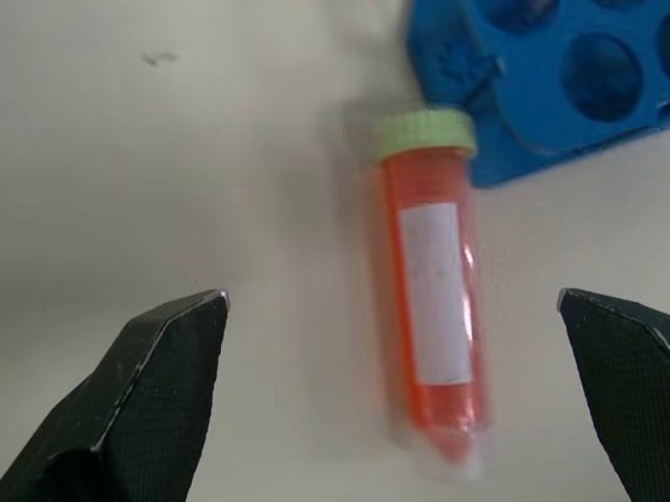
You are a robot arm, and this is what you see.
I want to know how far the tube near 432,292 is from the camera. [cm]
Around 14.9 centimeters

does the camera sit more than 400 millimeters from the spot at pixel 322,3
No

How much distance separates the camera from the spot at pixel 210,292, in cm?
Around 9.8 centimeters

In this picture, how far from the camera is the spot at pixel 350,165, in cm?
Around 17.2 centimeters

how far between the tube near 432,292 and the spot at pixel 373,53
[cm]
Around 9.2 centimeters

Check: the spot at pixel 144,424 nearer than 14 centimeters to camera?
Yes

